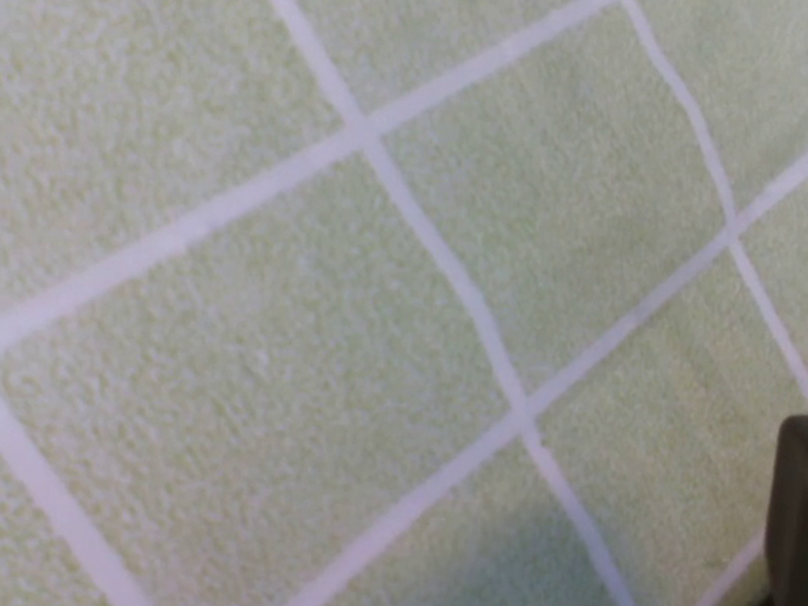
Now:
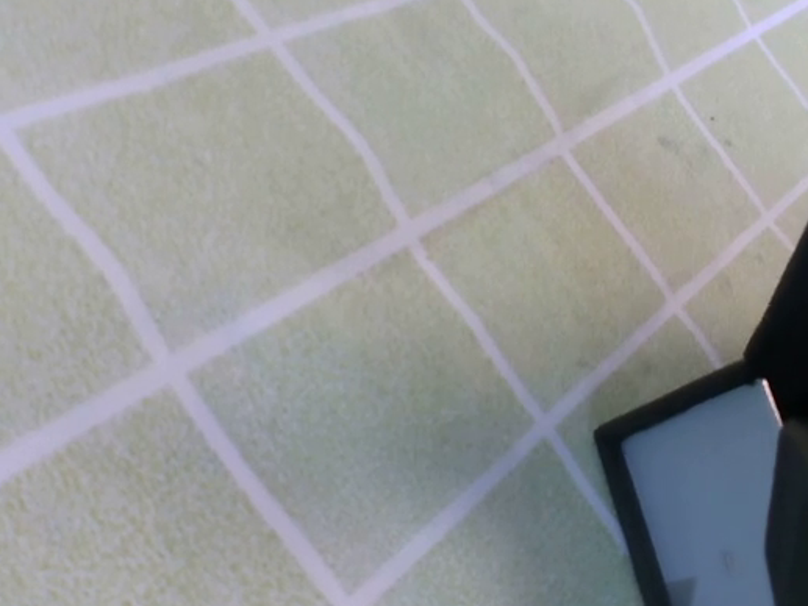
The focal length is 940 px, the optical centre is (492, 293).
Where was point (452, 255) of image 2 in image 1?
[573, 436]
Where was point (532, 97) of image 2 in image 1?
[704, 166]
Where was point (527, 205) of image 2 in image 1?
[676, 338]
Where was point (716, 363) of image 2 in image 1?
out of view
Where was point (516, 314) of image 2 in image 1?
[643, 508]
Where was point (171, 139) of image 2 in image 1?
[211, 333]
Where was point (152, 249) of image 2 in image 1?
[176, 521]
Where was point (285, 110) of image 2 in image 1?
[374, 251]
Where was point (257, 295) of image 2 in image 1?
[315, 560]
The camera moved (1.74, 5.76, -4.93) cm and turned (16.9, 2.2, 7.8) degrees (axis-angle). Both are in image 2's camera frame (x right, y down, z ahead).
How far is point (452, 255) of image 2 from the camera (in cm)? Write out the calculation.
Match in image 1: (573, 436)
Lens distortion: small
Without the rotation = (573, 436) rotated by (-16.9, -2.2, -7.8) degrees = (583, 729)
Shift in y = 729 − 255 = 474 px
Pixels from centre = 729 − 293 = 436 px
Depth = (focal length × move down − pixels from centre × move ahead) / shift = (940 × 5.76 − 436 × (-4.93)) / 474 = (5414.4 − (-2149.48)) / 474 = 7563.88 / 474 = 16.0 cm
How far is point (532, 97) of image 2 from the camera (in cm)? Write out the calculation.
Match in image 1: (704, 166)
Lens distortion: small
Without the rotation = (704, 166) rotated by (-16.9, -2.2, -7.8) degrees = (666, 419)
Shift in y = 419 − 97 = 322 px
Pixels from centre = 419 − 293 = 126 px
Depth = (focal length × move down − pixels from centre × move ahead) / shift = (940 × 5.76 − 126 × (-4.93)) / 322 = (5414.4 − (-621.18)) / 322 = 6035.58 / 322 = 18.7 cm
